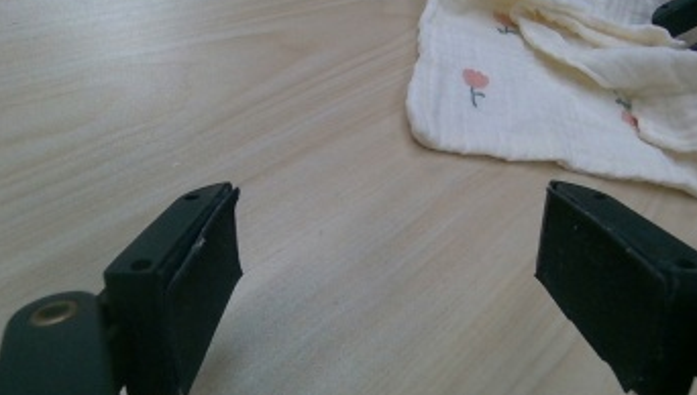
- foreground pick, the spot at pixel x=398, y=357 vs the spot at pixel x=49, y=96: The spot at pixel x=398, y=357
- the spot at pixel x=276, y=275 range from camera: 14cm
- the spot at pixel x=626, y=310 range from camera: 7cm
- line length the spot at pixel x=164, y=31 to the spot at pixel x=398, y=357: 17cm
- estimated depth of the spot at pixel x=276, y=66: 20cm
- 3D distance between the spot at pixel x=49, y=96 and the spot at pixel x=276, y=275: 11cm
